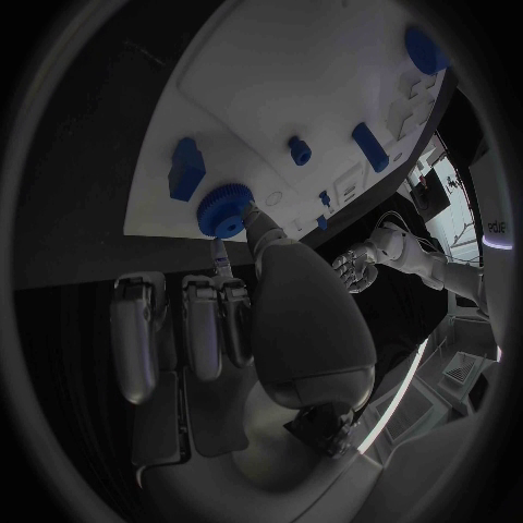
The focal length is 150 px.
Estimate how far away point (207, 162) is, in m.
0.094
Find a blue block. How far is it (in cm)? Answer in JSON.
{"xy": [186, 168], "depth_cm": 6.2}
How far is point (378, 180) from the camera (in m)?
0.261
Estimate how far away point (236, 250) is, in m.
0.273
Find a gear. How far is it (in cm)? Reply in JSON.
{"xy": [223, 210], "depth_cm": 12.6}
